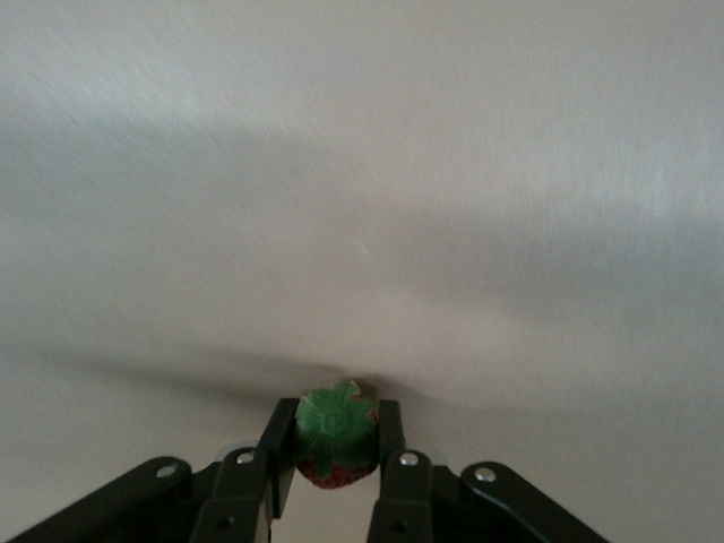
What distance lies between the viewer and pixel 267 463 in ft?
0.389

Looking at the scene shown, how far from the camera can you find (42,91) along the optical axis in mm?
142

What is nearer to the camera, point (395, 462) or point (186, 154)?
point (395, 462)

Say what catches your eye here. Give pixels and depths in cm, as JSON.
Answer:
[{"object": "green cap", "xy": [335, 434], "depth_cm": 13.6}]

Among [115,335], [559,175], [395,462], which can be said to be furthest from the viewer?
[115,335]

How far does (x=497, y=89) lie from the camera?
5.28 inches

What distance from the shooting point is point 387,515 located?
0.090m

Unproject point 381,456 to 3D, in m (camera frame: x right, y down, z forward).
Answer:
(0.005, 0.052, 0.126)

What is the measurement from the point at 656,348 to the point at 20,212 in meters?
0.224

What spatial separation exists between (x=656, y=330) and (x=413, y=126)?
107 millimetres

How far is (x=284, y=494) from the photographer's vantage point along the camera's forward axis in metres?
0.135

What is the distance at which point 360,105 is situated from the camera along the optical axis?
138 mm

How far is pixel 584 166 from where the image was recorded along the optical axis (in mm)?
137

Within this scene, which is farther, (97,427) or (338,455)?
(97,427)

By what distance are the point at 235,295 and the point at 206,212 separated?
0.099 feet

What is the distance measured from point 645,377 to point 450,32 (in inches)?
5.18

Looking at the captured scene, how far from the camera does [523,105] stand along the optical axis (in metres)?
0.135

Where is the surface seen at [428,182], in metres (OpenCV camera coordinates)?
(0.020, -0.030, 0.141)
